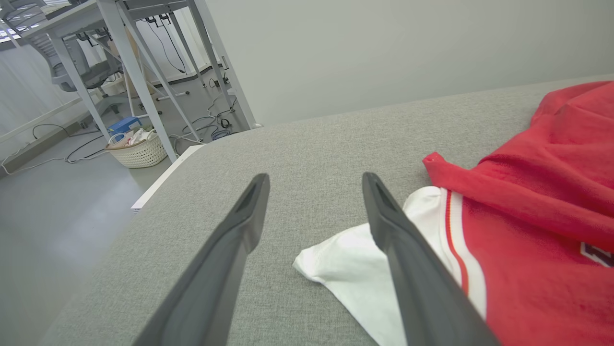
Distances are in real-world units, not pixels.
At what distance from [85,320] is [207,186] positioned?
0.182 meters

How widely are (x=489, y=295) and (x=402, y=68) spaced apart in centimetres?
54.3

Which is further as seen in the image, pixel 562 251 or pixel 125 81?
pixel 125 81

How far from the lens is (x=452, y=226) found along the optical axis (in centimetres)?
17.4

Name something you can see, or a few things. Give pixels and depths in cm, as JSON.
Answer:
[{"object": "woven basket", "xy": [136, 151], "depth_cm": 117.5}]

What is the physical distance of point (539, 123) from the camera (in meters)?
0.212

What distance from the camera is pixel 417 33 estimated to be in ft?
1.653

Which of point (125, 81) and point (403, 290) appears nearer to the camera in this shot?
point (403, 290)

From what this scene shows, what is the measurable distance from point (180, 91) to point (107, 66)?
0.627 meters

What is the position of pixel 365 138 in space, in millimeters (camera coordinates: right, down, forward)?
(80, -37, 313)

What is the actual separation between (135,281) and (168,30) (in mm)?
2611

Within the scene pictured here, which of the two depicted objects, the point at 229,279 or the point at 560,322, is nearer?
the point at 229,279

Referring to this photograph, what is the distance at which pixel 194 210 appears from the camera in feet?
0.955

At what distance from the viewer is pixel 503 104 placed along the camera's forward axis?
0.306 meters

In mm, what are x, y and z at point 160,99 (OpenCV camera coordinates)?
(-1501, -681, 2375)

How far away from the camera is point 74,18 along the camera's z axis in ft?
3.317

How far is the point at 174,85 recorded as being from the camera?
8.425ft

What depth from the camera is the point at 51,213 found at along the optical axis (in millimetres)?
1148
